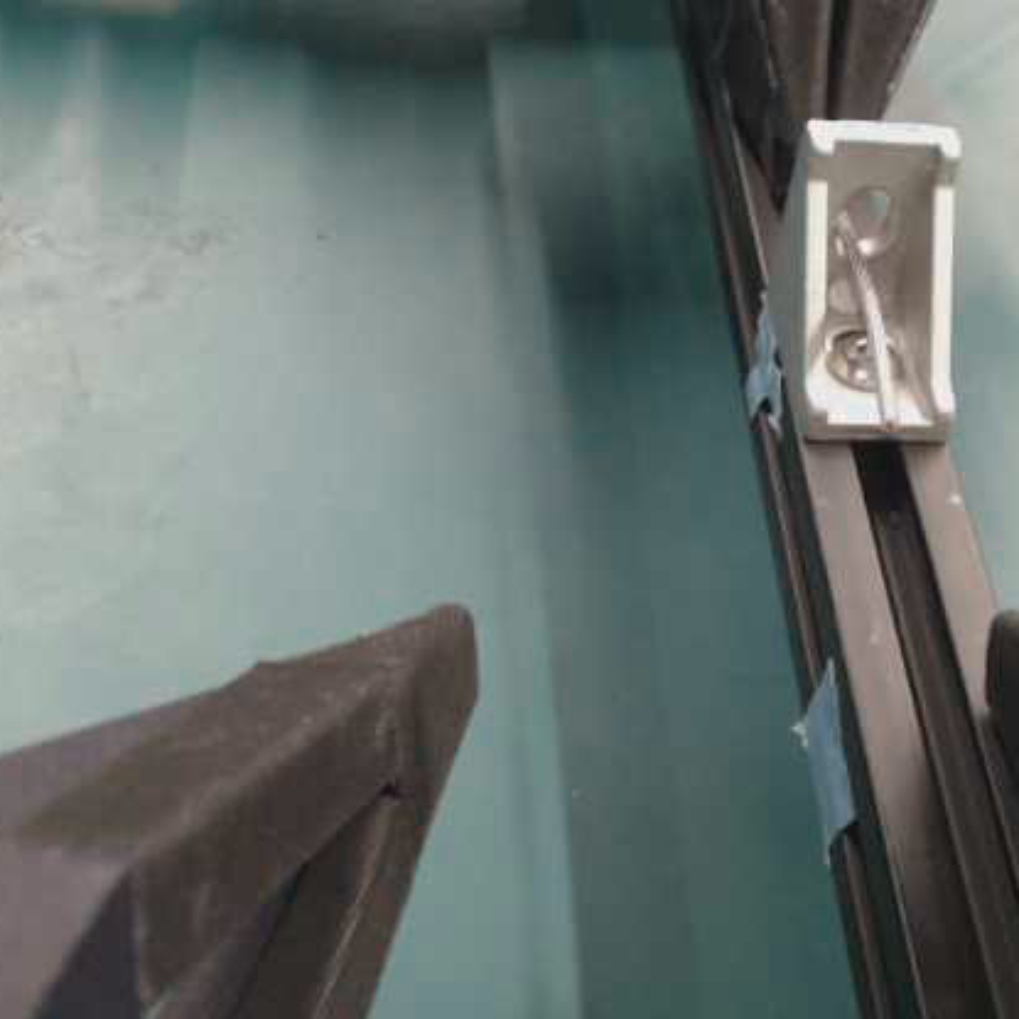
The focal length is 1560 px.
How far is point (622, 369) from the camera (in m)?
0.25
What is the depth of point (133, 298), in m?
0.24
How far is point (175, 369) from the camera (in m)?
0.23
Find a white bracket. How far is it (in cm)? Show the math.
Position in the image: (863, 263)
Edges: (860, 437), (866, 123)
Span in pixels = √((866 - 860)² + (437 - 123)²) = 314 px
Real span ≈ 3.7 cm
Depth = focal length · real span / span in pixels = 1560 · 3.7 / 314 = 18.4 cm
